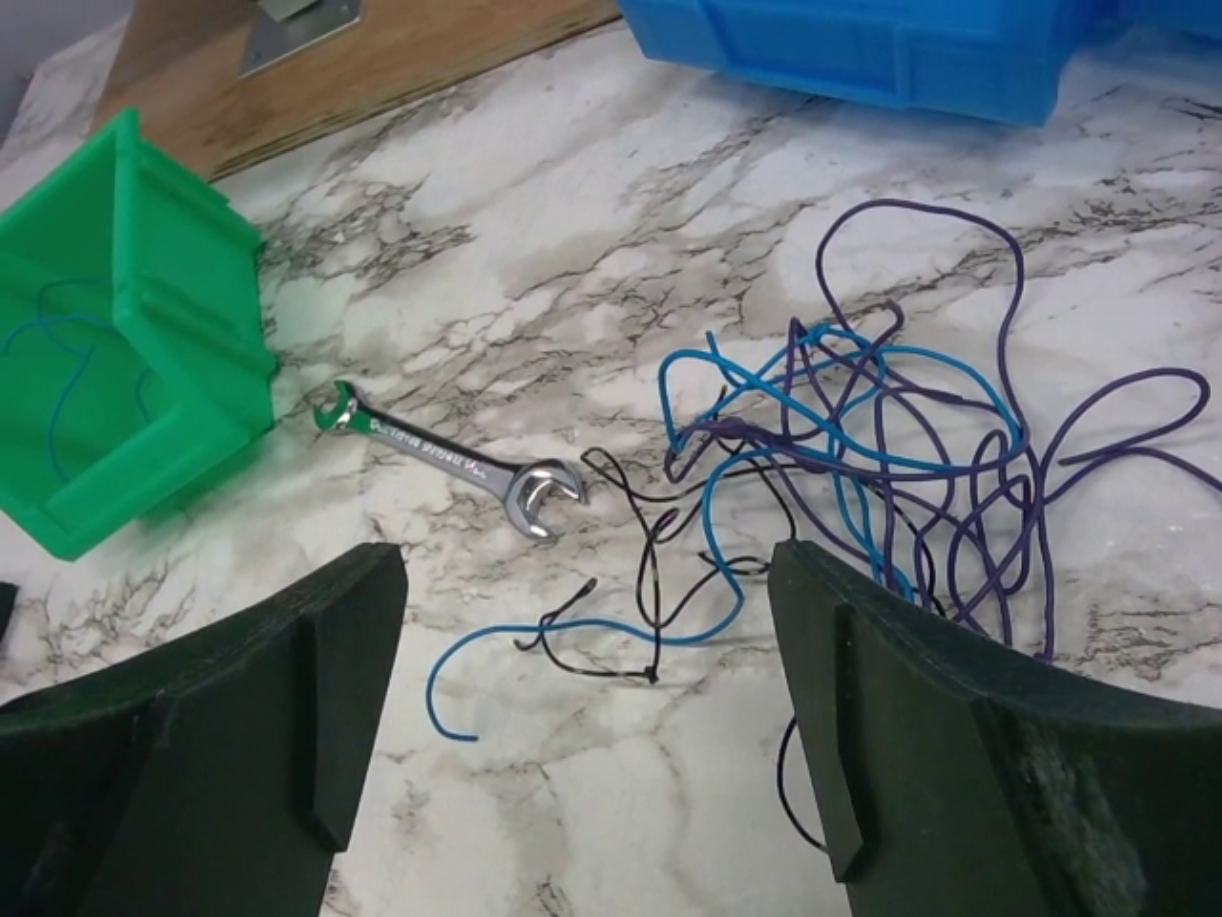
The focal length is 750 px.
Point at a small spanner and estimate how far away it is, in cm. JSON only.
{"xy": [520, 486], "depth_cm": 27.4}
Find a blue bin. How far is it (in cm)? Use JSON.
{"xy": [986, 58], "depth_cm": 20.0}
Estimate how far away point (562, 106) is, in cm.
34.1
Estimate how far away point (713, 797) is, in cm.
21.3
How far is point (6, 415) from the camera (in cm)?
34.5
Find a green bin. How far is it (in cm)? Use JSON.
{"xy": [121, 405], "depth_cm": 39.7}
